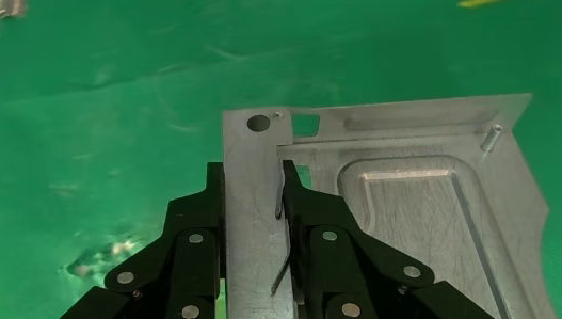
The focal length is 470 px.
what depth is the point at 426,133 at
8.3 in.
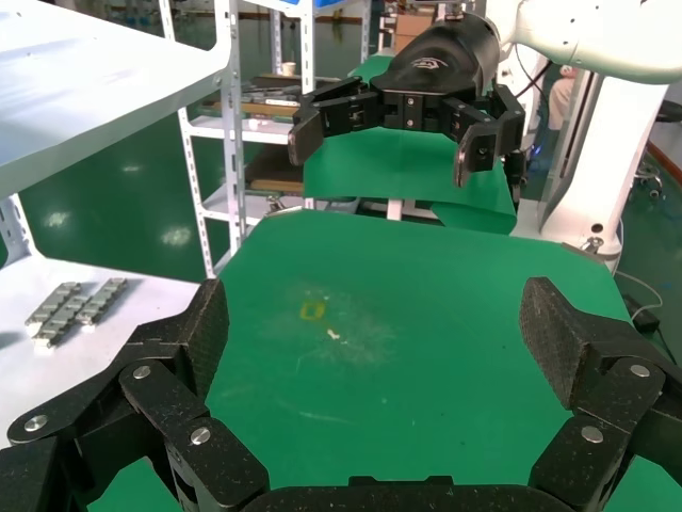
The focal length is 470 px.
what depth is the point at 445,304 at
27.0 in.
